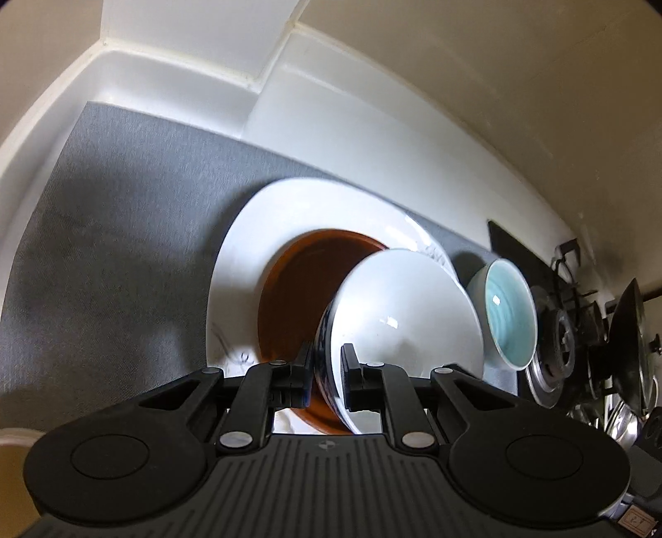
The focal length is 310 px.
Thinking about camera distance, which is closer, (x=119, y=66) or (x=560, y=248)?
(x=119, y=66)

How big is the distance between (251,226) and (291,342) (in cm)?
7.7

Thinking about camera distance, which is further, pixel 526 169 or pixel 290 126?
pixel 526 169

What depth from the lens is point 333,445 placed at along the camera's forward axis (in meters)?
0.06

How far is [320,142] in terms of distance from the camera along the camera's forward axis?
287mm

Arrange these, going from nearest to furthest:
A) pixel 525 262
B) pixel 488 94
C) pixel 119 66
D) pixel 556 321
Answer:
pixel 119 66, pixel 488 94, pixel 556 321, pixel 525 262

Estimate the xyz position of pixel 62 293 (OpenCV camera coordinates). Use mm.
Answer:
(-162, 9, 137)

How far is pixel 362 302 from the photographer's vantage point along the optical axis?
0.596ft

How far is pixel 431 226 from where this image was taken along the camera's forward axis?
1.050 feet

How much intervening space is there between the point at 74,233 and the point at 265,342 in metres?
0.15

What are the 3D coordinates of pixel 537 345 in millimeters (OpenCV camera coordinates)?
(313, 101, 380)

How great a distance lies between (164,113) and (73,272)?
143 millimetres

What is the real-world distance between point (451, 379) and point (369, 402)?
3.1 centimetres

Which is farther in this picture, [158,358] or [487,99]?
[487,99]

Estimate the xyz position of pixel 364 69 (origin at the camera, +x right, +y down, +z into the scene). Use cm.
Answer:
(4.3, -24.5, 30.5)

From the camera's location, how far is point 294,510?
41 millimetres

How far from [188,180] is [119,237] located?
0.06m

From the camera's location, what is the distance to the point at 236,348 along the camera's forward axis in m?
0.17

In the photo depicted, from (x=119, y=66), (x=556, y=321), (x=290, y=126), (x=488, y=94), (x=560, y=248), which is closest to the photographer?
(x=119, y=66)

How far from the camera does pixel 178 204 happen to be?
0.625 ft

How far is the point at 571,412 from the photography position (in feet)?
1.42

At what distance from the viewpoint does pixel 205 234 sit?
0.20 metres

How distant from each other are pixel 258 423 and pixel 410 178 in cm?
33.4
